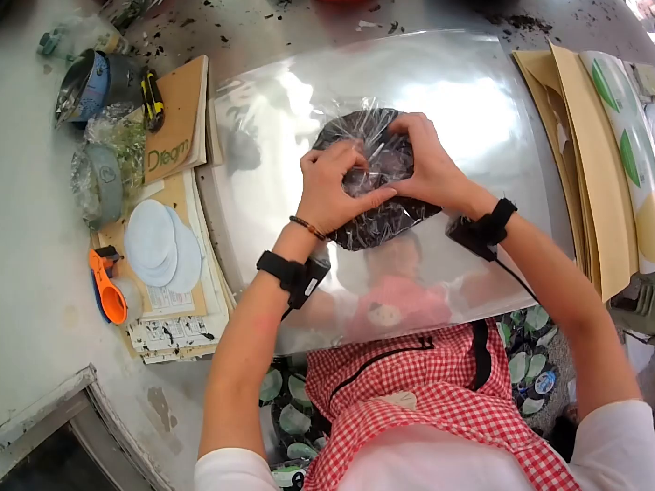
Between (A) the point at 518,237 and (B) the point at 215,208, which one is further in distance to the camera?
(B) the point at 215,208

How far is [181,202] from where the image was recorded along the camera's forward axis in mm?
432

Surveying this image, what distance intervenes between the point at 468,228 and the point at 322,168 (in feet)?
0.636

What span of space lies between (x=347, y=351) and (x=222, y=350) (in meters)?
0.269

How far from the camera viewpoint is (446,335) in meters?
0.413

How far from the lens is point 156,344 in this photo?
1.609 feet

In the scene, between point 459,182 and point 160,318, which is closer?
point 459,182

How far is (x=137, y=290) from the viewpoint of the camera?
480 mm

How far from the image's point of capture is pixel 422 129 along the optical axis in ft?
0.996

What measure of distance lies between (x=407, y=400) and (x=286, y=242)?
0.755ft

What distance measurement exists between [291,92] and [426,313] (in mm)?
438

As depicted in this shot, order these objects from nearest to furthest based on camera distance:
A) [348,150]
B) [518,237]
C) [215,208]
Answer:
[518,237]
[348,150]
[215,208]

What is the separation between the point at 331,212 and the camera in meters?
0.337

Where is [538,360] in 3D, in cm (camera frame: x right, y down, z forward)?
(91.3, 49.2, 92.6)

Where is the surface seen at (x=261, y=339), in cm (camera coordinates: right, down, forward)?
(-7.4, 10.2, 29.8)

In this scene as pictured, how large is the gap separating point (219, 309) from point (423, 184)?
0.360 metres

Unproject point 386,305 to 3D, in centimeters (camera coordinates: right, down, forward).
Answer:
(11.2, 11.3, 52.8)

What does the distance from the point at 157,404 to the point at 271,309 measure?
0.502 meters

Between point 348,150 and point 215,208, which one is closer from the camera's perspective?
point 348,150

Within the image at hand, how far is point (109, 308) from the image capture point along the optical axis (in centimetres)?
45.2

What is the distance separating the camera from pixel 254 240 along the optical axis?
43.5cm

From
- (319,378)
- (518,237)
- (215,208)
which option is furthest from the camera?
(319,378)

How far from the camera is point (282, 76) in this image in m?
0.388
